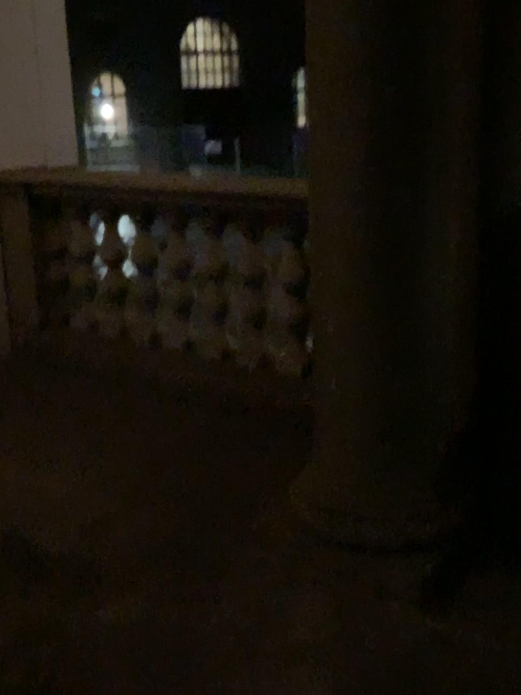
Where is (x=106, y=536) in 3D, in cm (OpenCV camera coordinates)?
(-48, 60, 279)

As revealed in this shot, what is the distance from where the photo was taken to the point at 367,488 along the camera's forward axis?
247cm

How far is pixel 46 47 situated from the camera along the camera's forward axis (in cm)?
451

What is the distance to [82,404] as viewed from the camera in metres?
3.94

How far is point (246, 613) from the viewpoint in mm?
2373

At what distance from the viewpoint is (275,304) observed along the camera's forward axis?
357cm

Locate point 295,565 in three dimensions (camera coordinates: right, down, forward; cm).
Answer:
(10, 62, 253)

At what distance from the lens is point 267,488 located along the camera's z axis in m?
3.10

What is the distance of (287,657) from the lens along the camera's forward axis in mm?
2186

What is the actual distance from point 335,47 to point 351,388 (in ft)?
3.03

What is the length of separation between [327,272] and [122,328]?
2.08m

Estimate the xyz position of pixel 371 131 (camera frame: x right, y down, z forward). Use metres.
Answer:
(0.29, -0.56, 2.19)

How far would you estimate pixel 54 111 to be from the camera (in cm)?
461

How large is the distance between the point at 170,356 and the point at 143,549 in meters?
1.41

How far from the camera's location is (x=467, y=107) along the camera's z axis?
260 cm
